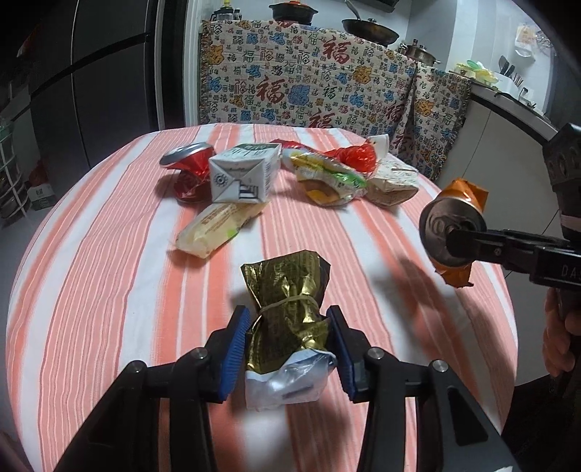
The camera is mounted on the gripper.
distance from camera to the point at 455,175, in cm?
68.9 cm
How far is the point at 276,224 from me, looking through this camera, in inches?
8.3 in
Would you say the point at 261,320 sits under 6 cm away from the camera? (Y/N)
N
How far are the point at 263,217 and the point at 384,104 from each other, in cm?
101.3 cm
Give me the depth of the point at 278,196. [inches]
9.5 in
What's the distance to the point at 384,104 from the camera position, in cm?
81.2 cm
